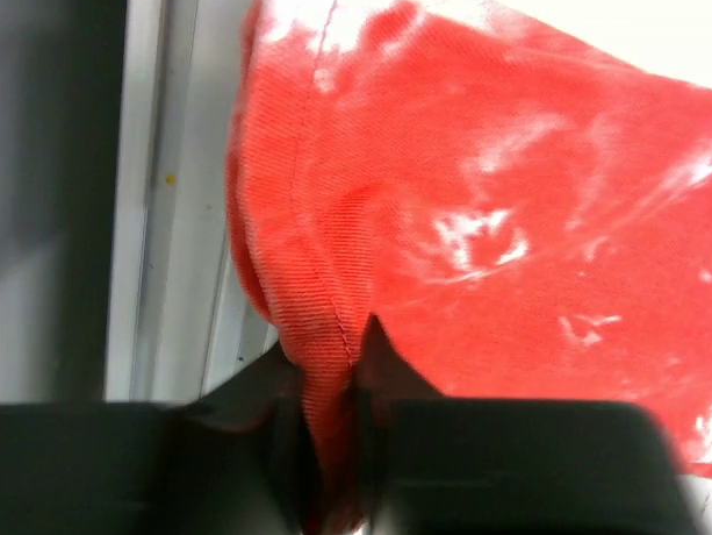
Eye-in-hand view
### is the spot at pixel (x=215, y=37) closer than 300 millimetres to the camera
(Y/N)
Y

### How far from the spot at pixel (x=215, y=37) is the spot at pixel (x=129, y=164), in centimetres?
5.4 centimetres

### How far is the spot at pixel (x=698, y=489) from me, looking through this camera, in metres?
0.256 metres

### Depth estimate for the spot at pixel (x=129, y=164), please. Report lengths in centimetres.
16.0 centimetres

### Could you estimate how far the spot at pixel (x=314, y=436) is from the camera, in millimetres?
107 millimetres

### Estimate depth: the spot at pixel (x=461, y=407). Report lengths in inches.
1.3 inches

